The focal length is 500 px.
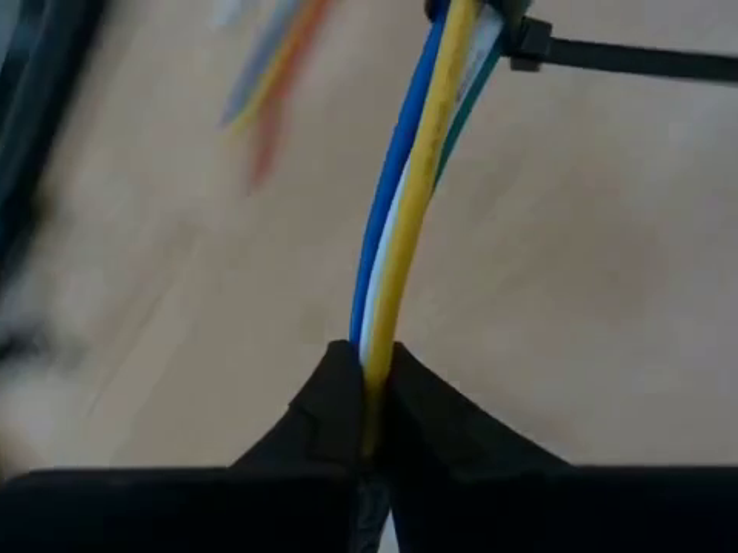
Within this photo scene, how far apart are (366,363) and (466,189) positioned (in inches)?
5.21

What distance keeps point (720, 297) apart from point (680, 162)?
0.167 ft

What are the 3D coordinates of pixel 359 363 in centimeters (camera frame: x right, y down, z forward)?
(-0.2, 1.6, 9.4)

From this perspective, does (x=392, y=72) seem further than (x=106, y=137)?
No

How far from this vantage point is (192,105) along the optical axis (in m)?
0.234

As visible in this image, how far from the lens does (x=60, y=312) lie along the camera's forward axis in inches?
10.66

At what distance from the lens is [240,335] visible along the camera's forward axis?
24.3 centimetres

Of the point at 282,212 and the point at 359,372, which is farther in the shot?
the point at 282,212

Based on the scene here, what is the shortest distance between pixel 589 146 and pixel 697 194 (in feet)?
0.132

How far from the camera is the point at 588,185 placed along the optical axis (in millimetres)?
196

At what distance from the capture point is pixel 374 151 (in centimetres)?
21.5

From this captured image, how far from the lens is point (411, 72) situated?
207mm

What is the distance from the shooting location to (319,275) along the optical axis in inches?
8.99

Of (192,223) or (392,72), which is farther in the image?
(192,223)

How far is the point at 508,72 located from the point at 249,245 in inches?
5.25

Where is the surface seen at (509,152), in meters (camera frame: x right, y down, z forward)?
(0.055, -0.049, 0.202)

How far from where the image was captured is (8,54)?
0.239 metres
